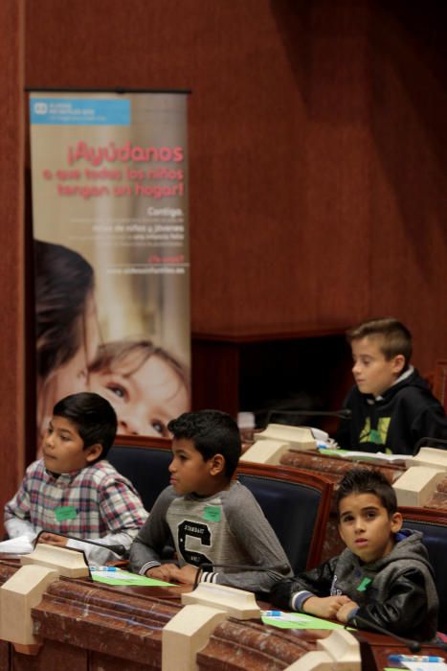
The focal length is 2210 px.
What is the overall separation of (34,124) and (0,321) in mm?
2497

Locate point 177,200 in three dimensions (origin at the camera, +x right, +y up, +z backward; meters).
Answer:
(-0.24, 0.71, -11.62)

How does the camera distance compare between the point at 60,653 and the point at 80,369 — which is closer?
the point at 60,653

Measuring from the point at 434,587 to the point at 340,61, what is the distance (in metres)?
9.84

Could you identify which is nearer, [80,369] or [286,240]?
[80,369]

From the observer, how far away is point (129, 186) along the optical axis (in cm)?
1159

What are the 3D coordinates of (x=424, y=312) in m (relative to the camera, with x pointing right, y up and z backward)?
(1.33, 0.15, -14.59)

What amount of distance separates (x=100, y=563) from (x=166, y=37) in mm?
7657

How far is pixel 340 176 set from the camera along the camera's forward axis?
14312 mm

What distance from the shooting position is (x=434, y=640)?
441 cm

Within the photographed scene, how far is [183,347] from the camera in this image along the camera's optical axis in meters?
11.6

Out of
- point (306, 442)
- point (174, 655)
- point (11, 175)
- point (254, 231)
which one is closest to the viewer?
point (174, 655)

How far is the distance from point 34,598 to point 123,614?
31 cm

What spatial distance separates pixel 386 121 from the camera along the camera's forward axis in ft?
46.5

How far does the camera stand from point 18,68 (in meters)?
9.08

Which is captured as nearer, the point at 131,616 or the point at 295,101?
the point at 131,616

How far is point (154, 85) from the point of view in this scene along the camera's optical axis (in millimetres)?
13211

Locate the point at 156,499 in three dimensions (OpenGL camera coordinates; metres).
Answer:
(-0.19, -0.47, -6.33)

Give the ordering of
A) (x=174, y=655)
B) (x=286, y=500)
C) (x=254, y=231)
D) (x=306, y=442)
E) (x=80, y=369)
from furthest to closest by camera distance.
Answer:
1. (x=254, y=231)
2. (x=80, y=369)
3. (x=306, y=442)
4. (x=286, y=500)
5. (x=174, y=655)

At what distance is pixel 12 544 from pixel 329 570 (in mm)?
732

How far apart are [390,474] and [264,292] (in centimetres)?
797

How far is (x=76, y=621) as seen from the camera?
153 inches

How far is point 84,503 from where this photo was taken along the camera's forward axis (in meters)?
6.23
